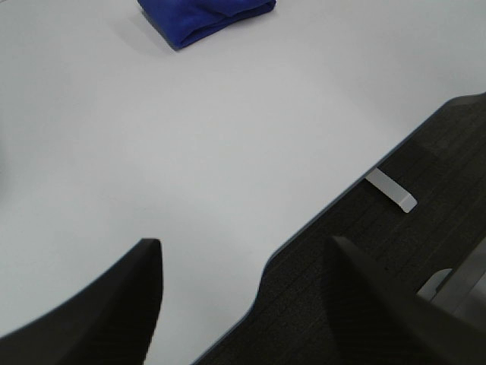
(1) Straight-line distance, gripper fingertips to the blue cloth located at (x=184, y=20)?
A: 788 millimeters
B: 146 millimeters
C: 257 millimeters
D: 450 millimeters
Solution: D
